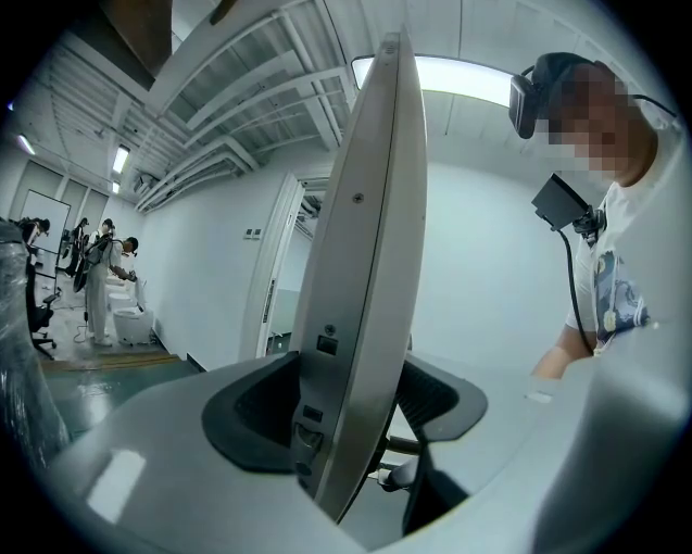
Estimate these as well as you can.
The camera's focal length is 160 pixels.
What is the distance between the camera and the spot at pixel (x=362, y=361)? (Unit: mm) around 65 millimeters
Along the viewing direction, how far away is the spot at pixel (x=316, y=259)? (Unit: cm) around 9.2 centimeters
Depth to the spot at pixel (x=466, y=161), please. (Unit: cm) around 100.5 centimeters
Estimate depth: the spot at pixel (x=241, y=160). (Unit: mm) around 1609 millimeters
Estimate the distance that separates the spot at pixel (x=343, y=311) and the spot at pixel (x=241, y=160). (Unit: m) around 2.517 meters
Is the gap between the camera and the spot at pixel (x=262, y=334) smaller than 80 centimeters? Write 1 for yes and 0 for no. 0
